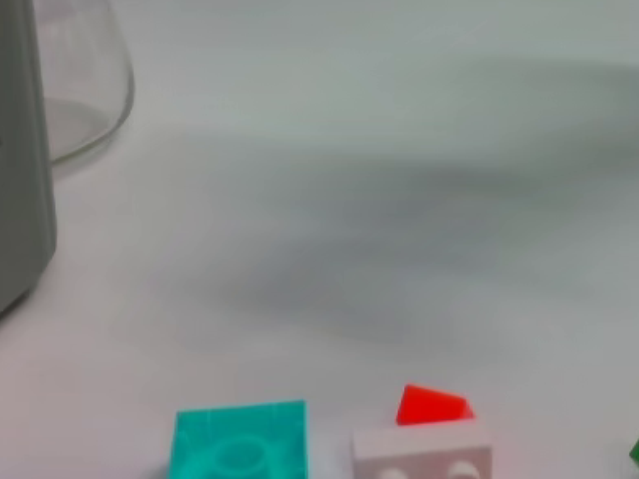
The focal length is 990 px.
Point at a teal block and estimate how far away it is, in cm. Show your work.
Pixel: (238, 445)
Edge pixels: (173, 440), (307, 440)
Size in the image = 307 - 173 = 134 px
Actual size ~ 3.2 cm
Depth = focal length * actual size / size in the image = 990 * 3.2 / 134 = 23.6 cm
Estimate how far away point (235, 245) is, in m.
0.353
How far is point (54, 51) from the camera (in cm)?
42.4
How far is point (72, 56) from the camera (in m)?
0.432
